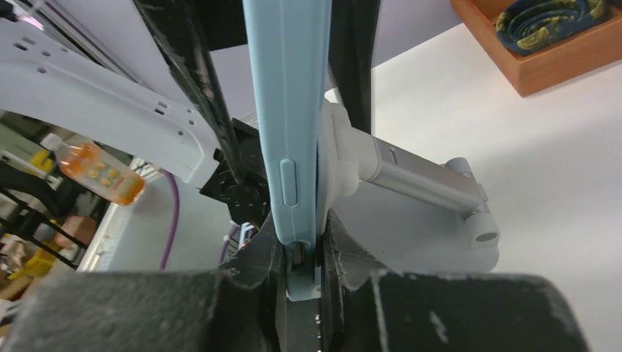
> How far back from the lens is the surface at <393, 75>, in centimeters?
It's roughly 50.0 cm from the lens.
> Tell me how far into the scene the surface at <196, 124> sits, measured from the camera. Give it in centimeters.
30.9 cm from the camera.
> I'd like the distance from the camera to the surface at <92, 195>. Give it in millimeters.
2622 mm from the camera.
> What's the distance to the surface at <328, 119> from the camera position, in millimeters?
It's roughly 112 mm from the lens.
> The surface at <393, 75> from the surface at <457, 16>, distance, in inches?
About 5.9 in, straight-line.
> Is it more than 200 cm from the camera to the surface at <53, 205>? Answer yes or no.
Yes
